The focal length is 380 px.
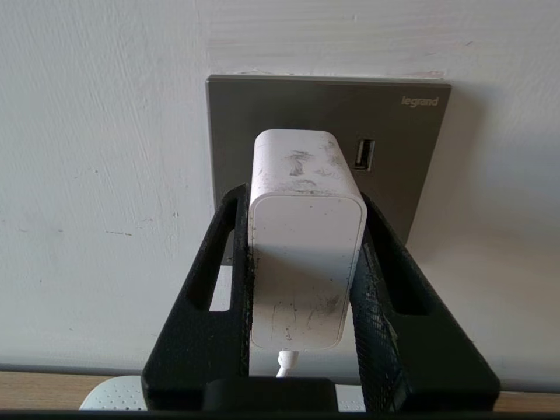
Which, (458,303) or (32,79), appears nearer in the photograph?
(32,79)

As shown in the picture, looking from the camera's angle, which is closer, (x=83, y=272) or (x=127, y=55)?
(x=127, y=55)

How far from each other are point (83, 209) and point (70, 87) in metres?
0.06

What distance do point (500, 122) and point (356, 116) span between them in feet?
0.21

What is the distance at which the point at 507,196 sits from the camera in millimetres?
183

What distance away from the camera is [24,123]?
0.511 ft

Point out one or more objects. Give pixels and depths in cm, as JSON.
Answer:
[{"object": "wall socket", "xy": [403, 134], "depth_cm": 15.2}, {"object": "adapter", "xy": [305, 244], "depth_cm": 9.8}]

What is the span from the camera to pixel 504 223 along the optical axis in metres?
0.19

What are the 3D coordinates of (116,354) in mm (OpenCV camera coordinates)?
(-104, 92, 237)

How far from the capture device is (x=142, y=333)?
8.93 inches

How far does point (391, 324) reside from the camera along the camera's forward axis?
7.6cm

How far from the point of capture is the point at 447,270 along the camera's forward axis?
0.20 m

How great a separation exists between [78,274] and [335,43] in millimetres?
171

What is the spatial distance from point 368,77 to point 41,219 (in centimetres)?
16.3

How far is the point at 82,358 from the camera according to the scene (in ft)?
0.78

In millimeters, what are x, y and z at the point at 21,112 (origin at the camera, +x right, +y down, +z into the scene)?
(-107, -40, 153)

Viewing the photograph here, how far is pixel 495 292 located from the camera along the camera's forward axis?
21.5cm

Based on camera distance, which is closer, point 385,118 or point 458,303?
point 385,118
